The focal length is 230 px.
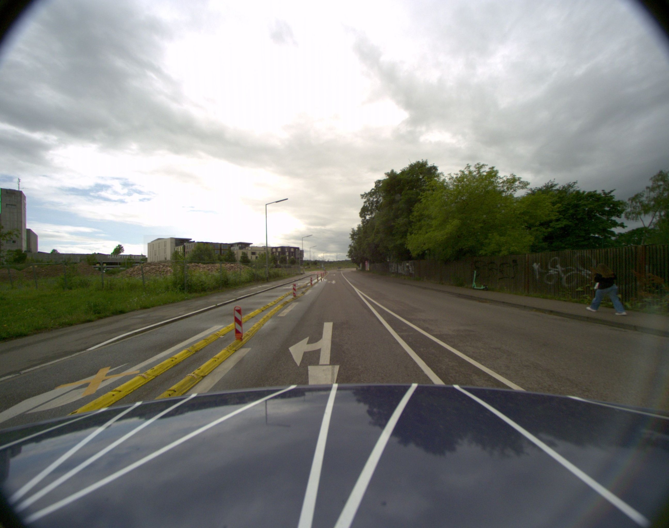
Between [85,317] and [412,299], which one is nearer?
[85,317]

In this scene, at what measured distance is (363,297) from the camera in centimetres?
1243

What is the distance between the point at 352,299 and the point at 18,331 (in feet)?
34.6

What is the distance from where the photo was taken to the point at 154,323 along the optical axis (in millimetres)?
7293

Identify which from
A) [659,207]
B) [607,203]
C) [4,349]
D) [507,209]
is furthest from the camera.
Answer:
[659,207]

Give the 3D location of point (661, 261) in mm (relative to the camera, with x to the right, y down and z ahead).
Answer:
(9695, -153, 6982)

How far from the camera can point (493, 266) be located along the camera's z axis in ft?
44.9

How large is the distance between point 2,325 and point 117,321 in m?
2.22

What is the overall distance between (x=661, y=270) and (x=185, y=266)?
18.6 meters

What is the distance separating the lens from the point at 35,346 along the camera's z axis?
5.32 metres

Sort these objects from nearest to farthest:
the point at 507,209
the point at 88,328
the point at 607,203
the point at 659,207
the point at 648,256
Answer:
the point at 88,328
the point at 648,256
the point at 507,209
the point at 607,203
the point at 659,207

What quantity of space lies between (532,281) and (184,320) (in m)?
14.9

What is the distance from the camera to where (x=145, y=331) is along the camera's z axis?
635 centimetres

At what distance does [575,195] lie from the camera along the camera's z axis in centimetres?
4553

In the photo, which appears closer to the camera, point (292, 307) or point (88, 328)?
point (88, 328)

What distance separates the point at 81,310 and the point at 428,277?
72.6ft

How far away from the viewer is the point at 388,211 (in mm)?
25492

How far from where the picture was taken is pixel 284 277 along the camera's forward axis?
107 feet

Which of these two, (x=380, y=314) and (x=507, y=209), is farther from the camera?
(x=507, y=209)

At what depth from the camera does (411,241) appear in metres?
18.4

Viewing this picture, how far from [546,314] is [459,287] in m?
8.16

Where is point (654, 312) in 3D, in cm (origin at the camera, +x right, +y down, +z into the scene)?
(937, 135, 691)

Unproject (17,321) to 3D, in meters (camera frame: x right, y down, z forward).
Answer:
(-9.49, 1.63, 7.00)
